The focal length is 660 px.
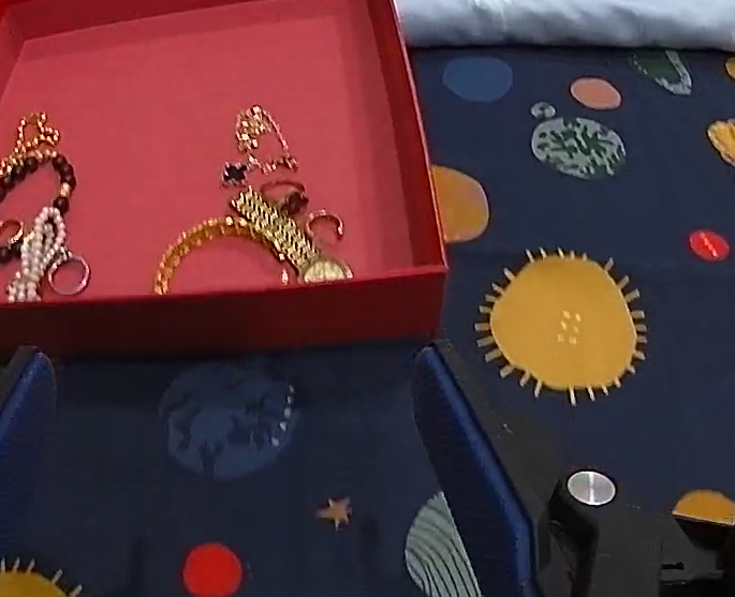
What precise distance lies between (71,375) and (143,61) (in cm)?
20.5

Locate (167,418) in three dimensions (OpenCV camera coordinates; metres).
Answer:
(-0.073, 0.046, 0.239)

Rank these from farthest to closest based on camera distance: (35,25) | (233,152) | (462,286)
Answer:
(35,25), (233,152), (462,286)

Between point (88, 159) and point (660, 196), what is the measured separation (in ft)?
0.968

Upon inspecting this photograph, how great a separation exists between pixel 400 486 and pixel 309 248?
11.1cm

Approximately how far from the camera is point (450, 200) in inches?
12.22

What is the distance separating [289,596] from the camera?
202mm

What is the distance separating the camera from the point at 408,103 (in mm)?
276

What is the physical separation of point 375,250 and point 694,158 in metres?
0.189

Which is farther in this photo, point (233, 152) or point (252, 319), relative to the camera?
point (233, 152)

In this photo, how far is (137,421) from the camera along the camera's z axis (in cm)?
23.9

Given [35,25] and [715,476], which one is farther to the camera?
[35,25]

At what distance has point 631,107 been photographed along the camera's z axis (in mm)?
356

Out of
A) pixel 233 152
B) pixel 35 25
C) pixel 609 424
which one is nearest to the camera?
pixel 609 424

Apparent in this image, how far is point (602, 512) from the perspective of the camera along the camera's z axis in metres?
0.078

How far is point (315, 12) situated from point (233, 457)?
0.885ft

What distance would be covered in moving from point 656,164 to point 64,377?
0.302 m

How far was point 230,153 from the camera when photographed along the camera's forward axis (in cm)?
31.8

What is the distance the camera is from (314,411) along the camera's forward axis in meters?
0.242

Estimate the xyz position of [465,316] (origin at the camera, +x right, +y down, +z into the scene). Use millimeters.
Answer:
(40, 8, 268)

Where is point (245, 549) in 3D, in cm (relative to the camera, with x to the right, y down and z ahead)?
(-3.8, 8.6, 21.2)

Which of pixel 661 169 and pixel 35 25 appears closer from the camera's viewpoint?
pixel 661 169

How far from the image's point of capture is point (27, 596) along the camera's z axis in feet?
0.642
